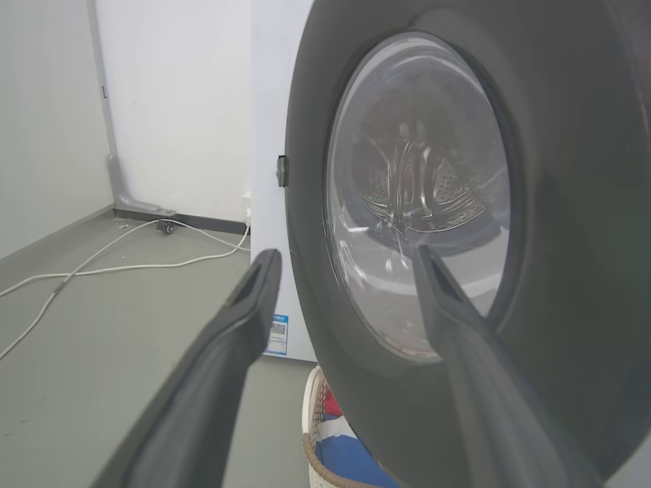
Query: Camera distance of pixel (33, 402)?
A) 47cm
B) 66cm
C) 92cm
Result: B
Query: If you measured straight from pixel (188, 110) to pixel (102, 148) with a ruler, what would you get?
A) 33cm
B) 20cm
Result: A
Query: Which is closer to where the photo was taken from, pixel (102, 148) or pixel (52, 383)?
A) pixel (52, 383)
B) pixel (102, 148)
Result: A
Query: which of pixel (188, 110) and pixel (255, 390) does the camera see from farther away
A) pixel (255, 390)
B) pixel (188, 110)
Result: B
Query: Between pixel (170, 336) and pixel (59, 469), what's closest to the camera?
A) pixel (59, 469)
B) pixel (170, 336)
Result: A
